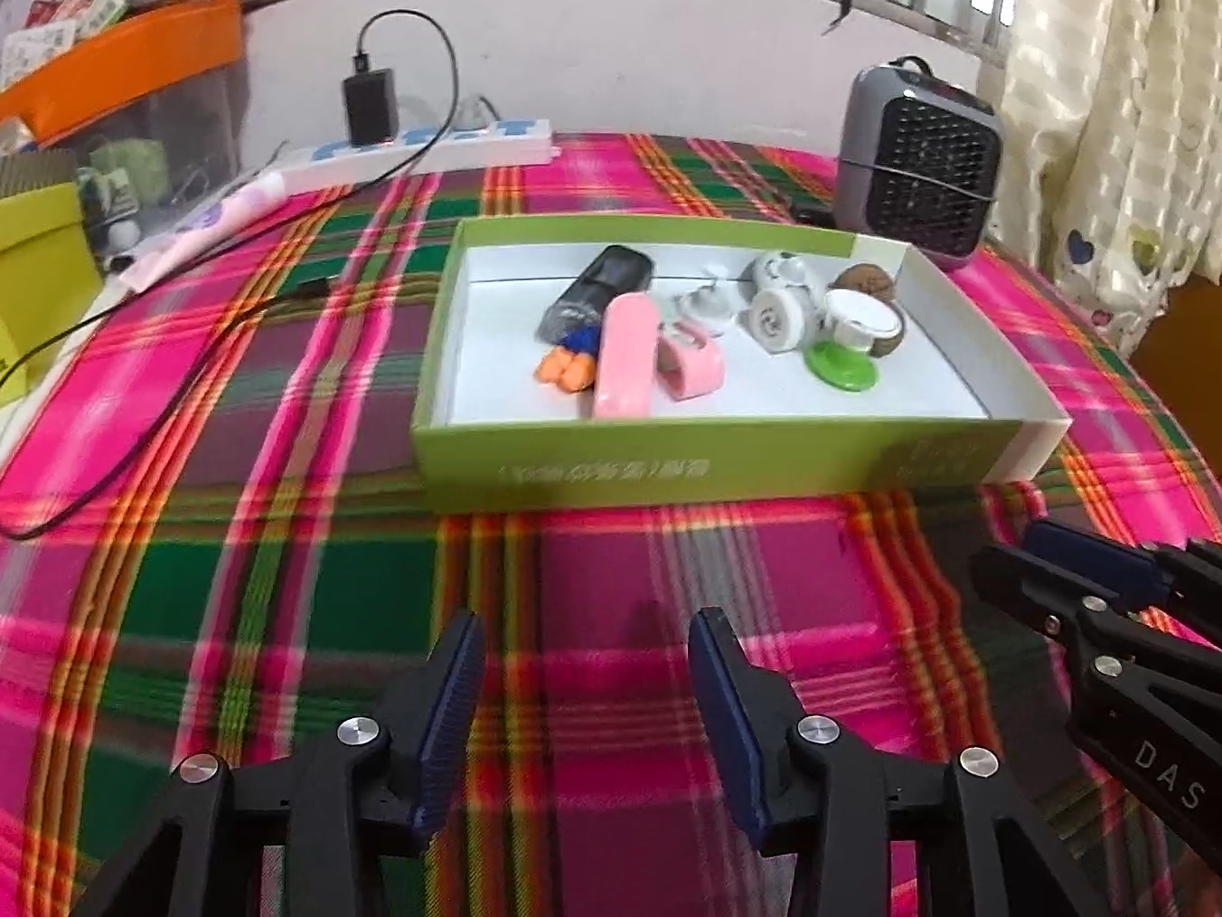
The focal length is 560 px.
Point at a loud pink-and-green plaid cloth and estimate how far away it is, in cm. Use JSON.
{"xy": [267, 566], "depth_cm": 15.1}
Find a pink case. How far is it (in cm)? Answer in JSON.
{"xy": [633, 321], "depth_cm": 17.6}
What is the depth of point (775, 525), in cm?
16.6
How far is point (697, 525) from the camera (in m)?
0.17
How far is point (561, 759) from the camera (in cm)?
12.0
